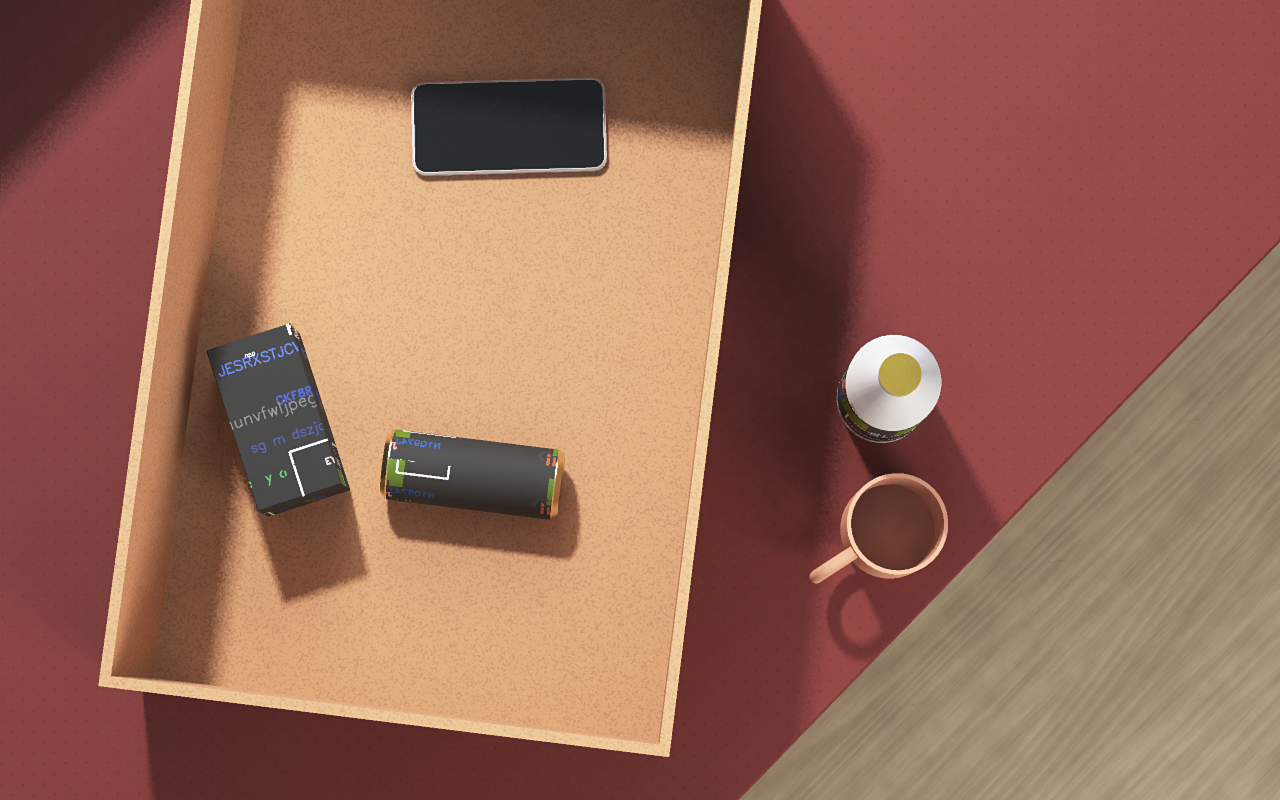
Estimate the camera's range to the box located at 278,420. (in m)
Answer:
2.69 metres.
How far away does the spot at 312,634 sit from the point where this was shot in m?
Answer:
2.76 metres.
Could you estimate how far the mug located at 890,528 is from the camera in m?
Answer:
2.76 metres.
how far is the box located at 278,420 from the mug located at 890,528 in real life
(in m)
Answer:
0.47 metres.
